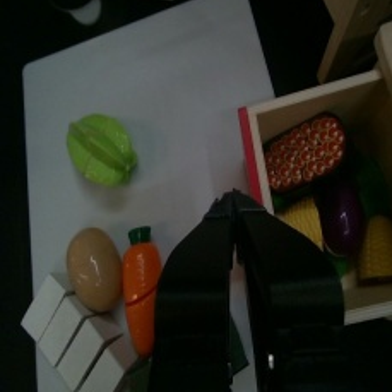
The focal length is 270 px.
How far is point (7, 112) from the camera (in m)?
0.308
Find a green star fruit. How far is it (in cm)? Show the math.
Location: (101, 147)
Endpoints: (74, 165), (129, 138)
Size in the image = sqrt((129 - 74)**2 + (165 - 138)**2) = 61 px
True size ~ 5.5 cm
Depth = focal length * true size / size in the image = 270 * 5.5 / 61 = 24.3 cm
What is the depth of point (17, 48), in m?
0.329
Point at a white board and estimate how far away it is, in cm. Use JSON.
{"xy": [153, 74], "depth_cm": 30.4}
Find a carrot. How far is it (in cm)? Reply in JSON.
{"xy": [142, 290], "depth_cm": 22.7}
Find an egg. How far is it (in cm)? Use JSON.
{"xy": [91, 268], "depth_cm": 22.7}
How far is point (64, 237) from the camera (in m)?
0.268
